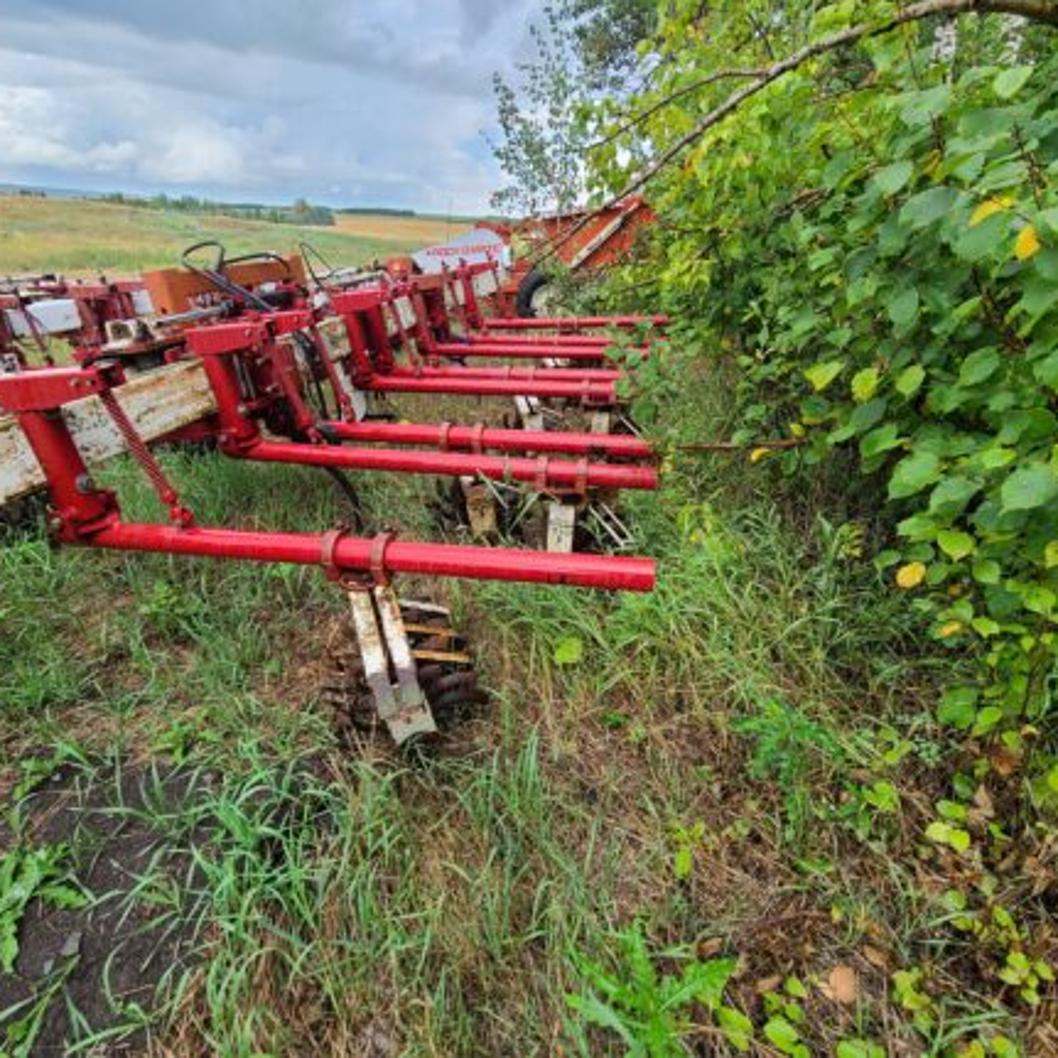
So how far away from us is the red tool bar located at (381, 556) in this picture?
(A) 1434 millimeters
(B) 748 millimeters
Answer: (A)
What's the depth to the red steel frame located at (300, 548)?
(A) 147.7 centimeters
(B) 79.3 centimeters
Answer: (A)
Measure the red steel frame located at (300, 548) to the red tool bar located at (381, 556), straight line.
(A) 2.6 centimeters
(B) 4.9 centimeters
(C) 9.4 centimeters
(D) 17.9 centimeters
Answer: (D)
